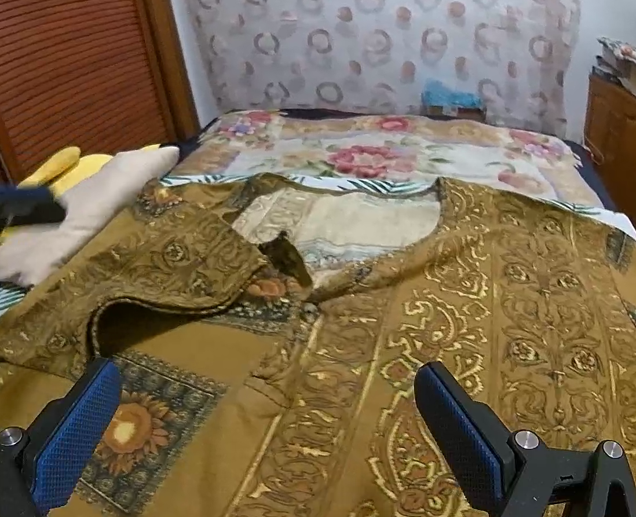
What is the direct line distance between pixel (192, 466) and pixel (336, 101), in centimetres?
208.0 centimetres
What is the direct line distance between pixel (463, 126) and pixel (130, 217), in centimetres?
122.2 centimetres
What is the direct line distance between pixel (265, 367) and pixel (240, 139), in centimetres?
118.9 centimetres
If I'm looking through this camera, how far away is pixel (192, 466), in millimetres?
142 millimetres
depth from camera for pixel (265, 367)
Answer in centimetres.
18.2 centimetres
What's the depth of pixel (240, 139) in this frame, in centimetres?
123.4 centimetres
